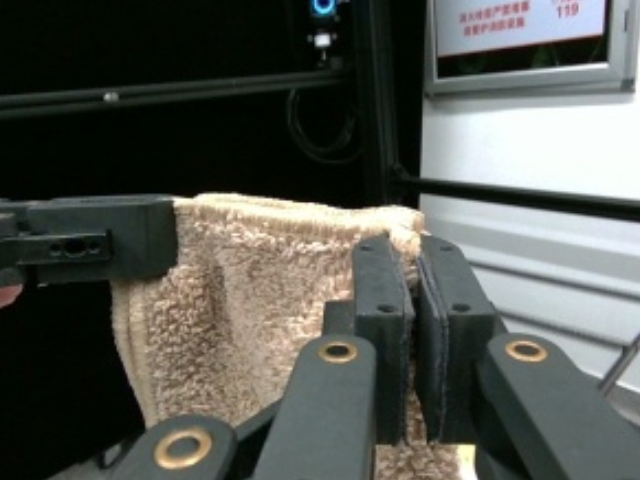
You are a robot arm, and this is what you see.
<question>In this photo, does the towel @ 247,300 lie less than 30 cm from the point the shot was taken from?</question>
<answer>Yes</answer>
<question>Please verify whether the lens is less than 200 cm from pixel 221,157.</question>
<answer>Yes</answer>
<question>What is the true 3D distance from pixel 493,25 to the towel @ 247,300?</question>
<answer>~142 cm</answer>
